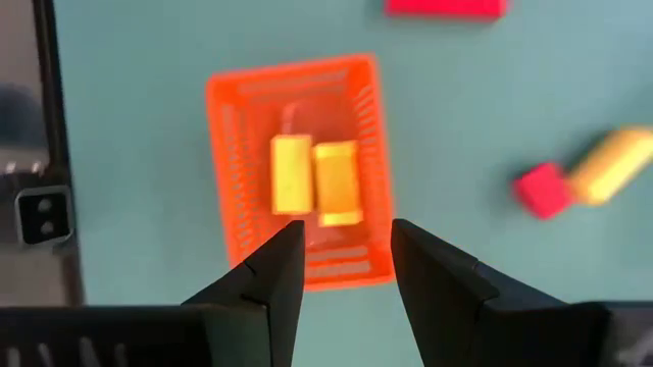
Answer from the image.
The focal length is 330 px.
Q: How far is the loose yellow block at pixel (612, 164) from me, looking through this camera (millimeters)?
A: 242 mm
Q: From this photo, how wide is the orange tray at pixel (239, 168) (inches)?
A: 4.5 in
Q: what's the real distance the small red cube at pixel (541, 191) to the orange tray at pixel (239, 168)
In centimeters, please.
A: 22.9 cm
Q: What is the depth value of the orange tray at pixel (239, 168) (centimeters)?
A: 24.9 cm
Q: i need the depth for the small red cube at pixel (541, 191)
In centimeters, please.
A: 25.1 cm
